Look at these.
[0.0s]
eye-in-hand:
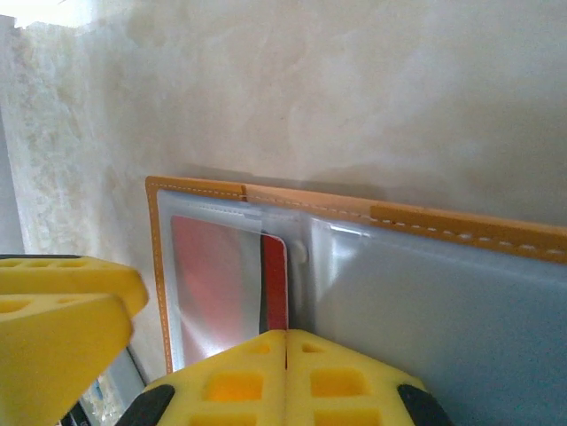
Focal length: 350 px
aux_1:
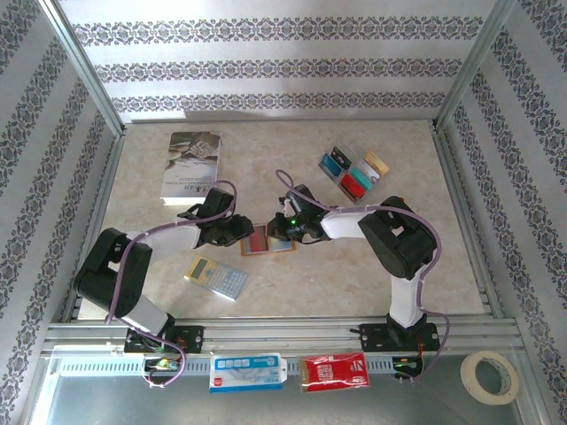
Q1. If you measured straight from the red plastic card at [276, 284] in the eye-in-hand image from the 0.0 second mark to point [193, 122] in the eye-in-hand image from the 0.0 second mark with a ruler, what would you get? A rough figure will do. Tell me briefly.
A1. Roughly 66 millimetres in a straight line.

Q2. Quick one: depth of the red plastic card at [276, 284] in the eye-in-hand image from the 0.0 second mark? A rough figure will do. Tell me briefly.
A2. The depth is 93 millimetres.

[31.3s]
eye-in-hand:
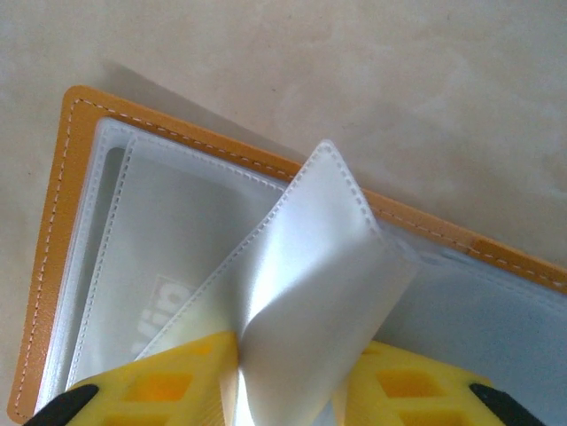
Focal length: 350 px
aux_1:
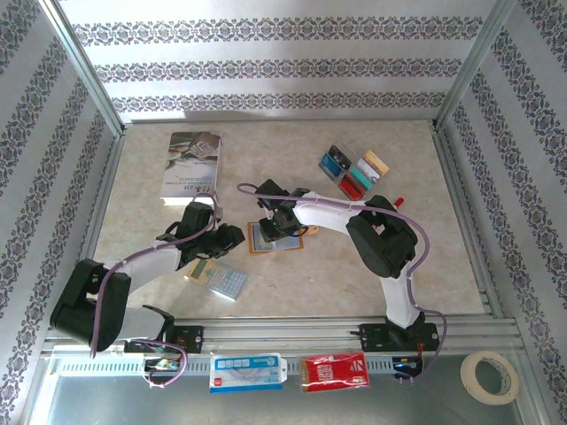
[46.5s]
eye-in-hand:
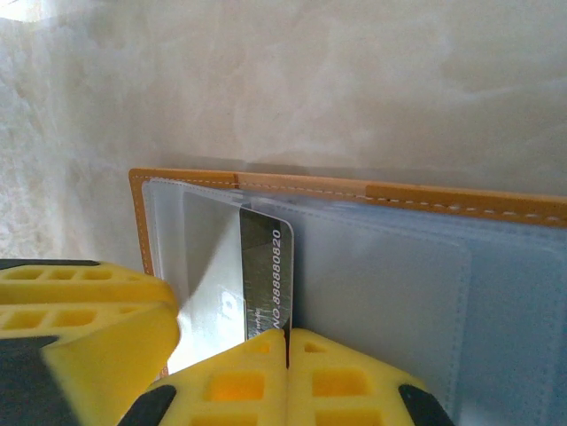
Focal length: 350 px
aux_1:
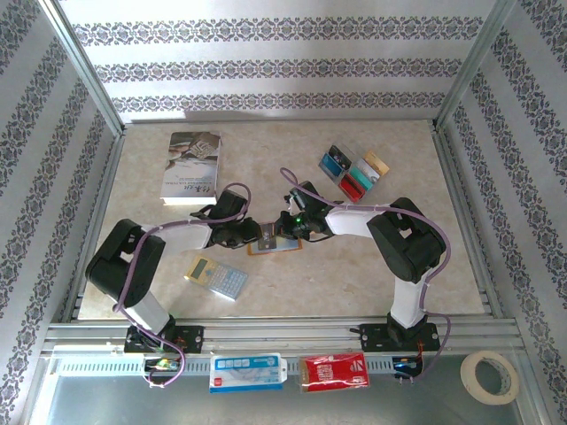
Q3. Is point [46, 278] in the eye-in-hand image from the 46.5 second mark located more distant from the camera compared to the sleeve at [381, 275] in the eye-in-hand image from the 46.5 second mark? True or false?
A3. true

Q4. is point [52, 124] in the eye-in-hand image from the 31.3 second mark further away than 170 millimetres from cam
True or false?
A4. false

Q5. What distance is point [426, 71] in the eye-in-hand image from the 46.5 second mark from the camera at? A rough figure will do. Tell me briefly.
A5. I'd say 70 millimetres.

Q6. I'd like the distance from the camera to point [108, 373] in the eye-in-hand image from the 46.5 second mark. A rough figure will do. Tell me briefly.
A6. It's 96 millimetres away.

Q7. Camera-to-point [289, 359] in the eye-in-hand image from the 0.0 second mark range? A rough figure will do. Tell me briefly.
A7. Point [289, 359] in the eye-in-hand image from the 0.0 second mark sits about 73 millimetres away.

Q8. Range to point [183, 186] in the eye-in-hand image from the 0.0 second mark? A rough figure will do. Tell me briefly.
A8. Looks like 127 millimetres.

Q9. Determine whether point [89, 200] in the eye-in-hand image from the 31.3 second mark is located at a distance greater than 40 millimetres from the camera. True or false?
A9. true

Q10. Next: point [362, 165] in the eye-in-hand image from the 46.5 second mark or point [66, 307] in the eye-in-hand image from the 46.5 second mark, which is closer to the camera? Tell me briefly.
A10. Point [362, 165] in the eye-in-hand image from the 46.5 second mark, I think.

